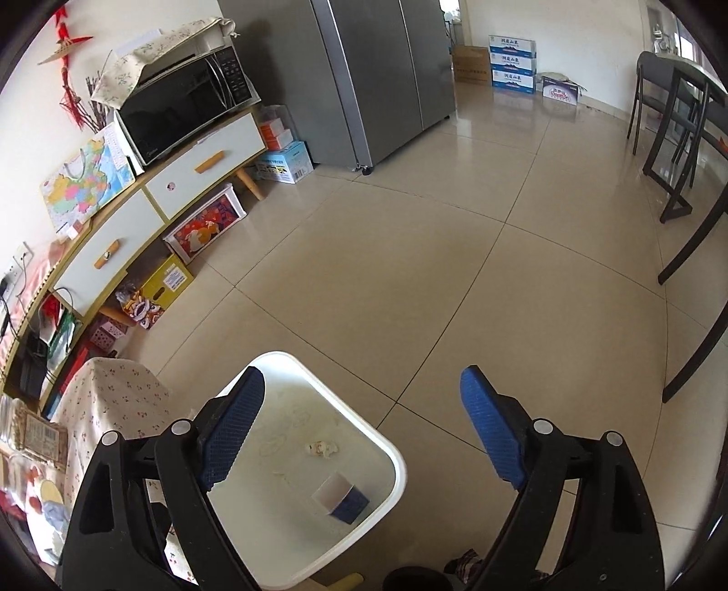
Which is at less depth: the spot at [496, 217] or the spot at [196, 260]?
spot at [496, 217]

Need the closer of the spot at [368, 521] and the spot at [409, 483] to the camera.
spot at [368, 521]

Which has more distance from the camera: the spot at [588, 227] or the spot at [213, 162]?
spot at [213, 162]

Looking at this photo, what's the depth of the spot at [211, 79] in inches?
24

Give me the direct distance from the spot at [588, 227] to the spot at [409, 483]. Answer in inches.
34

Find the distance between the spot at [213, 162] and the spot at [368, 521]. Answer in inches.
43

